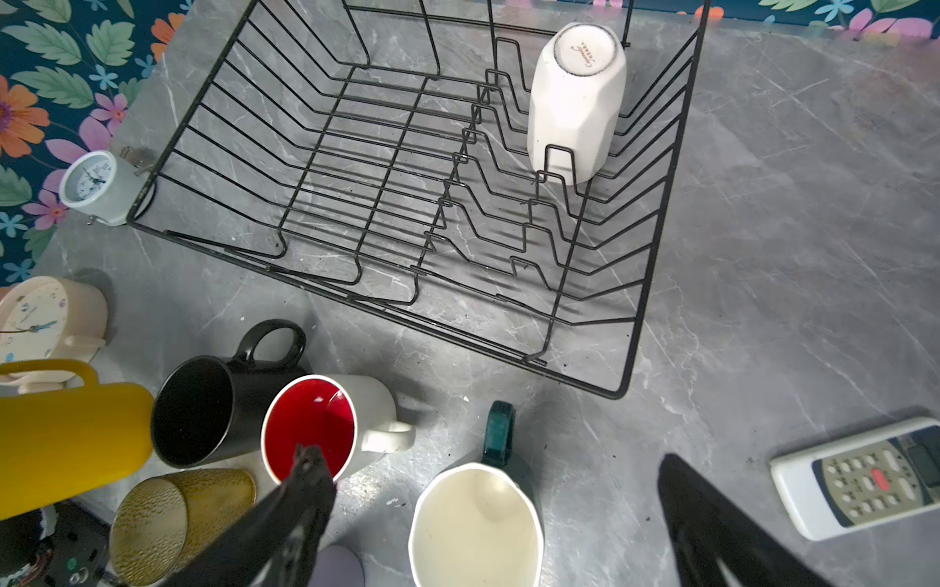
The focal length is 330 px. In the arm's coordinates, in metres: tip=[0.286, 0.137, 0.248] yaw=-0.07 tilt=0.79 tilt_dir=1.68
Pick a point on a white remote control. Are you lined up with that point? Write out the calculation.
White remote control: pixel (860, 478)
Where the gripper would land if lowered vertically: (531, 417)
Offset right in the image ≈ 0.253 m
Offset up in the image ≈ -0.041 m
Image right, in the arm's axes = (cos(yaw), sin(yaw)) = (cos(-0.07), sin(-0.07)) = (0.998, -0.070)
Image up, in the arm's axes = (-sin(yaw), cos(yaw)) = (0.070, 0.998)
Move = offset right * image right + offset up * image up = 0.253 * (0.998, -0.070) + (-0.041) * (0.070, 0.998) = (0.250, -0.059) m
Goal = tip + move = (0.286, 0.137) + (0.250, -0.059) = (0.536, 0.078) m
Length of the move = sqrt(0.250^2 + (-0.059)^2) = 0.257 m
Lined up (within 0.02 m)? 0.257 >= 0.02, so no
